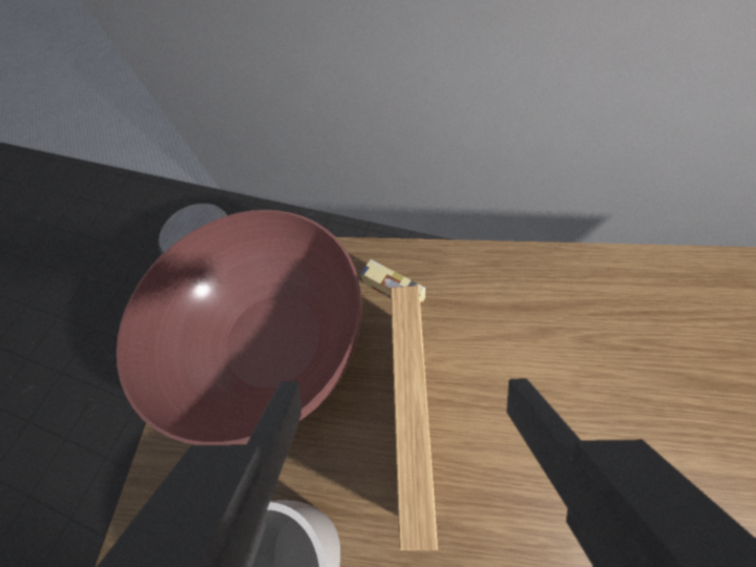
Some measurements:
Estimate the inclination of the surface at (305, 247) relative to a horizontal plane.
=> 60°.
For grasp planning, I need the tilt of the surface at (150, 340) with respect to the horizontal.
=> 69°.
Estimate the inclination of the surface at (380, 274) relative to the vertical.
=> 90°.
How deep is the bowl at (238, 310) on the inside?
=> 8.0 cm.
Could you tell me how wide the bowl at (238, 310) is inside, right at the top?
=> 20.7 cm.
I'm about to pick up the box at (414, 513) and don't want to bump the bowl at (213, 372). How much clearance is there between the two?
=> 2.7 cm.
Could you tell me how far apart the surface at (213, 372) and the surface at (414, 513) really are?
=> 24.4 cm.
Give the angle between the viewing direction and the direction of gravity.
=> 27°.
